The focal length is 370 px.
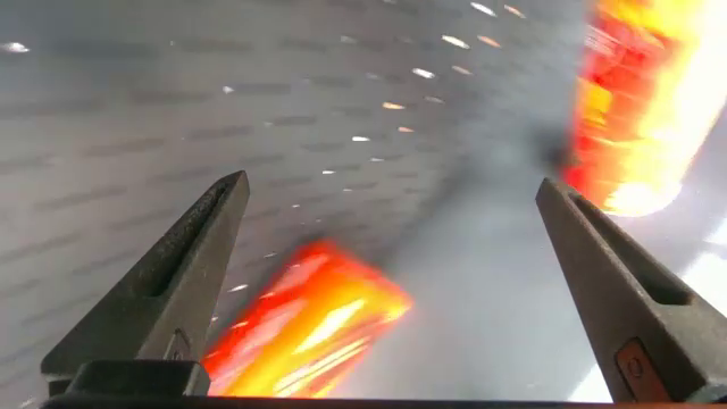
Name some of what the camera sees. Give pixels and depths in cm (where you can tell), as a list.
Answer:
- red chips can [636,102]
- orange box [307,330]: 21.4 cm

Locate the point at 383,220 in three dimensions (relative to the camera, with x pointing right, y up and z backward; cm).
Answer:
(1.5, -0.9, -27.6)

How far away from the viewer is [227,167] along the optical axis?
17.0cm

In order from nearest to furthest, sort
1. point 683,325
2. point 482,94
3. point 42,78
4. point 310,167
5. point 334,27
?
1. point 683,325
2. point 42,78
3. point 334,27
4. point 310,167
5. point 482,94

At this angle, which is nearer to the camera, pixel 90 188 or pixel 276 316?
pixel 90 188

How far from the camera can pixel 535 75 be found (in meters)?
0.297

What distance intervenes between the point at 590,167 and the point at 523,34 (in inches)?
4.12

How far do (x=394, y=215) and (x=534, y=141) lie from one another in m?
0.133

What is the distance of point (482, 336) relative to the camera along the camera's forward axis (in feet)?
0.857

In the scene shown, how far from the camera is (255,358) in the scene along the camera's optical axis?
0.702 ft

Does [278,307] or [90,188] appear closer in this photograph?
[90,188]

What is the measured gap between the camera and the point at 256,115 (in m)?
0.164

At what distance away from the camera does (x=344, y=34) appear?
170 mm

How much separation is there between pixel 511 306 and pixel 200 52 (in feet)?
0.794

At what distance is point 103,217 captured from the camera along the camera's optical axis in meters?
0.147

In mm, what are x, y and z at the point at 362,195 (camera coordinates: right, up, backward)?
(0, 8, -245)

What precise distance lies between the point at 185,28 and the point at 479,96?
0.198m

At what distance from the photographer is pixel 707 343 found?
6.8cm
